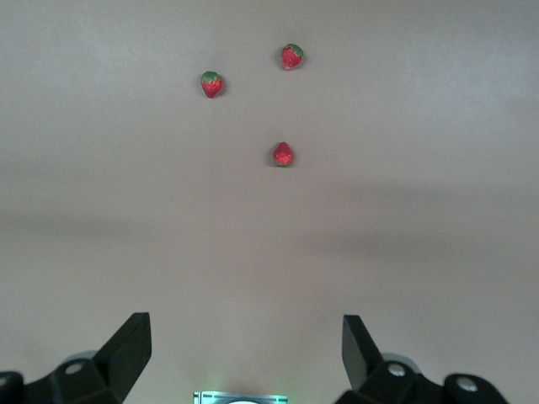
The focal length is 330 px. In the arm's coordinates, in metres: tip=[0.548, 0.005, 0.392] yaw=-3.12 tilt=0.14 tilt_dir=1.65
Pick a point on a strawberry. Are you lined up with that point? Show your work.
Strawberry: at (210, 80)
Spot straight below the gripper: (260, 178)
Offset right in the image ≈ -0.071 m
Offset up in the image ≈ 0.154 m
Image right, in the arm's axes = (cos(yaw), sin(yaw)) = (cos(-3.12), sin(-3.12)) = (-1.000, -0.022)
Image up, in the arm's axes = (-sin(yaw), cos(yaw)) = (0.022, -1.000)
Move = offset right × image right + offset up × image up = -0.071 × (-1.000, -0.022) + 0.154 × (0.022, -1.000) = (0.074, -0.152) m
Goal = tip + move = (0.548, 0.005) + (0.074, -0.152) = (0.622, -0.147) m
Length of the move = √(0.074² + (-0.152)²) = 0.169 m
Lined up (within 0.02 m)? 0.169 ≥ 0.02, so no
